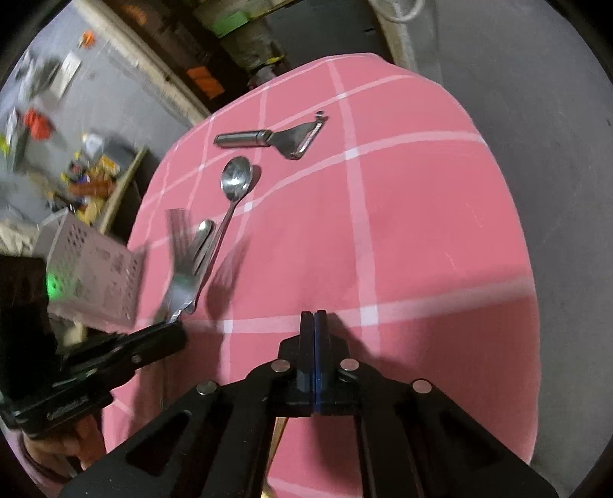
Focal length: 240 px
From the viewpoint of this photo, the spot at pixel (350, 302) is 11.5 cm away.
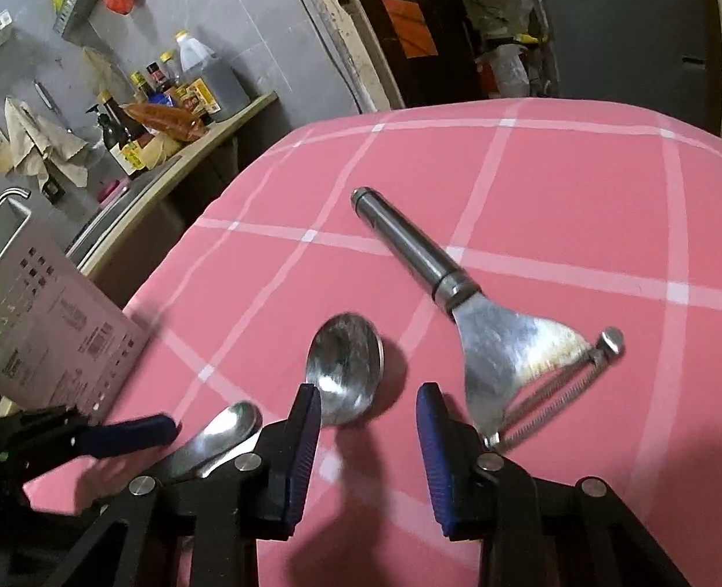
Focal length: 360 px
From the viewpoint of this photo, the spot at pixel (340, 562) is 9.1 cm away.
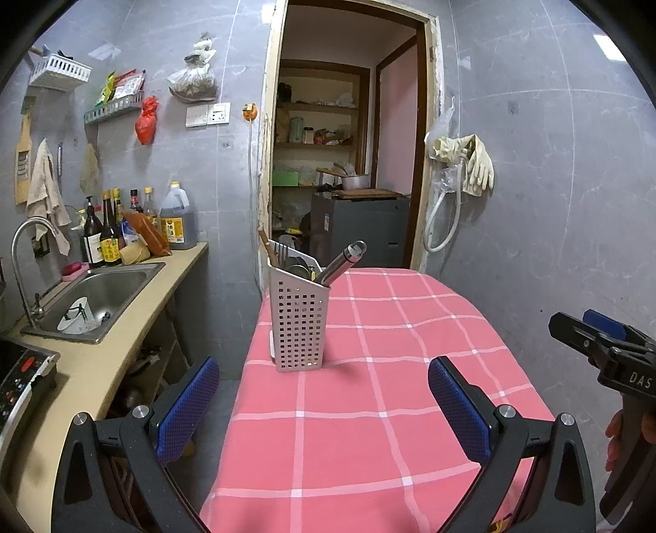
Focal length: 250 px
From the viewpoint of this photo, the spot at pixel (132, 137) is 65.2 cm away.
